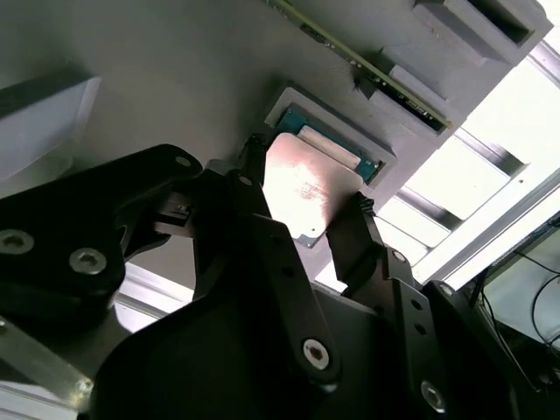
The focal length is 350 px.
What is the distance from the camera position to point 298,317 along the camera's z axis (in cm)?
6.7

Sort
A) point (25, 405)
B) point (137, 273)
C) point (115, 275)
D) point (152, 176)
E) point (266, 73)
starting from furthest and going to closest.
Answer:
point (25, 405) → point (137, 273) → point (266, 73) → point (152, 176) → point (115, 275)

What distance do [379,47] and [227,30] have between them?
6.0 centimetres

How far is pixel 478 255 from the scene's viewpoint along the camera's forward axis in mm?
199

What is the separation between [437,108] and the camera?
125 mm

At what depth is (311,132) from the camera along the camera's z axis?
0.138 m

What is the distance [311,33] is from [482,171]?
0.109 meters

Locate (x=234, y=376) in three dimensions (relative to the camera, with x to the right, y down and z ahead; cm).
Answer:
(-0.8, 3.0, 6.1)

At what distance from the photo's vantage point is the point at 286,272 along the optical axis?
0.080m

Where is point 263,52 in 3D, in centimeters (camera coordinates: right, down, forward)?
(-0.6, -6.2, 13.8)

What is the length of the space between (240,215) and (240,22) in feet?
0.277

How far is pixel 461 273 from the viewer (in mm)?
206

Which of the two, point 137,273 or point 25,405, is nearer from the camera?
point 137,273

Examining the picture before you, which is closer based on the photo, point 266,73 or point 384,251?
point 384,251

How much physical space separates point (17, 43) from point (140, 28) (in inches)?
2.05

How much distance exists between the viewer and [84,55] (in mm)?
141

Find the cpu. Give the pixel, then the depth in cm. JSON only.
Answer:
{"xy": [302, 187], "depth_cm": 14.6}

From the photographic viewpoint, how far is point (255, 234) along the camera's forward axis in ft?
0.276
